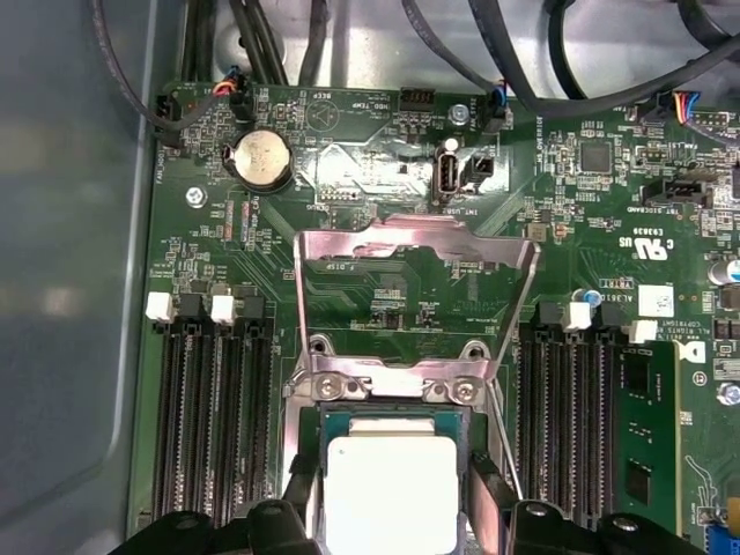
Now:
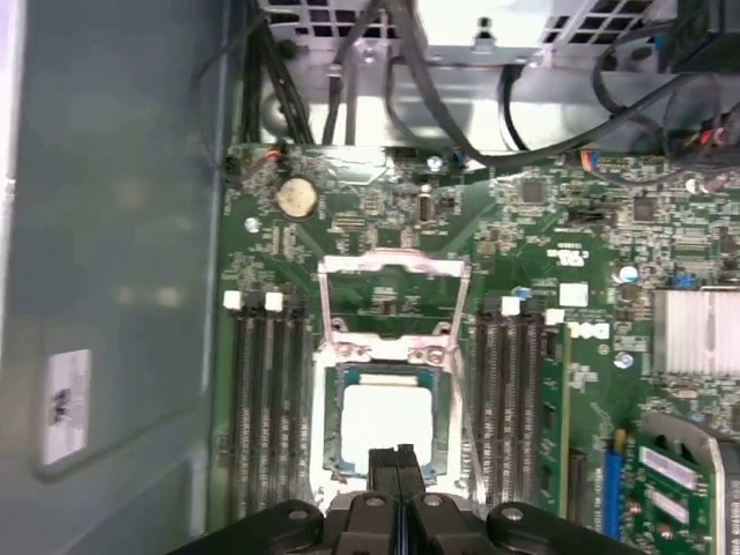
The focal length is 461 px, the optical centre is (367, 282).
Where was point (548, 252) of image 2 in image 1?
[621, 241]
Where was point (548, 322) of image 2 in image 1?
[636, 339]
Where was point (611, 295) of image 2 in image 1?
[706, 301]
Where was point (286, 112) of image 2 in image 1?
[249, 45]
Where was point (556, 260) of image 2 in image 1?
[632, 252]
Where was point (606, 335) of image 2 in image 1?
[702, 359]
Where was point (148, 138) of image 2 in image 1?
out of view
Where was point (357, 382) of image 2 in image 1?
[347, 430]
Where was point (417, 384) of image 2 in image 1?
[436, 432]
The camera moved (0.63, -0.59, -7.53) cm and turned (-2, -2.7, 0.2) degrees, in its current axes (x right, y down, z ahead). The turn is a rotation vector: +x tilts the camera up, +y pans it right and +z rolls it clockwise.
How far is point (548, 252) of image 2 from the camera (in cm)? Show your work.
Same point in image 1: (621, 241)
Lens distortion: small
Corrected for the turn = (621, 241) rotated by (2, 2.7, -0.2) degrees = (651, 222)
Shift in x = 651 - 548 = 103 px
Pixels from centre = 651 - 367 = 284 px
Depth = (focal length * move right - pixels from centre * move ahead) / shift = (461 * 0.63 - 284 * (-7.53)) / 103 = (290.43 - (-2138.52)) / 103 = 2428.95 / 103 = 23.6 cm
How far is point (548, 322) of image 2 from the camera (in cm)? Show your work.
Same point in image 1: (636, 339)
Lens distortion: small
Corrected for the turn = (636, 339) rotated by (2, 2.7, -0.2) degrees = (665, 323)
Shift in x = 665 - 548 = 117 px
Pixels from centre = 665 - 367 = 298 px
Depth = (focal length * move right - pixels from centre * move ahead) / shift = (461 * 0.63 - 298 * (-7.53)) / 117 = (290.43 - (-2243.94)) / 117 = 2534.37 / 117 = 21.7 cm
